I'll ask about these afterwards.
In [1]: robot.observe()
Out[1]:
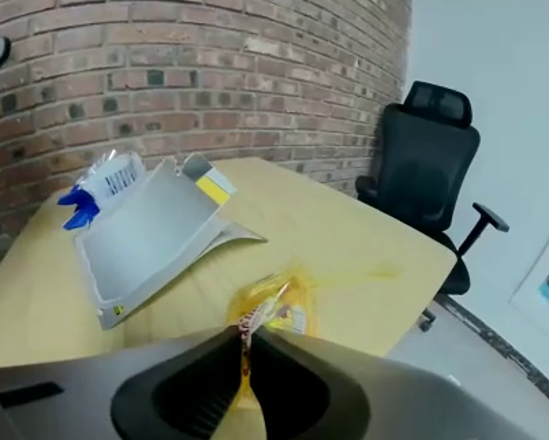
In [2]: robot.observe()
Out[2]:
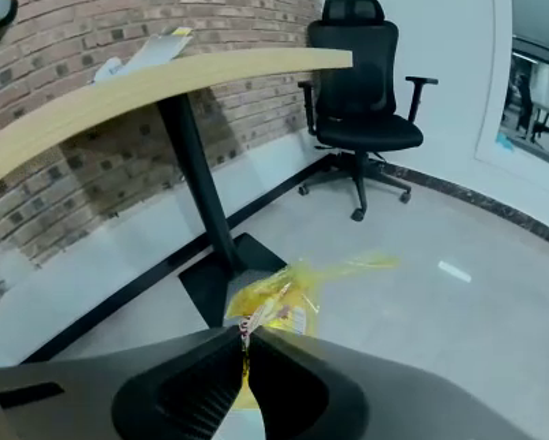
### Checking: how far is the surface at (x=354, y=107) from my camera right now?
roughly 1159 mm

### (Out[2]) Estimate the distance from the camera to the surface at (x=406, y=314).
roughly 658 mm

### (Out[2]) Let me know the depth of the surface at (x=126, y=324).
roughly 669 mm

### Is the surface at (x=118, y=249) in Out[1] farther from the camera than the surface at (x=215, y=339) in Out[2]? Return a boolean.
true

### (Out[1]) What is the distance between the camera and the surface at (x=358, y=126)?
roughly 952 mm

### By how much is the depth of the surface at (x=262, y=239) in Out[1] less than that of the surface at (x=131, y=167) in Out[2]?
385 mm

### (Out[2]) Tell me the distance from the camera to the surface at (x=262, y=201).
roughly 1219 mm

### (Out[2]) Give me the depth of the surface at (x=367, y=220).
roughly 1074 mm

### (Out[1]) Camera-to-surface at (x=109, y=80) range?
roughly 346 mm

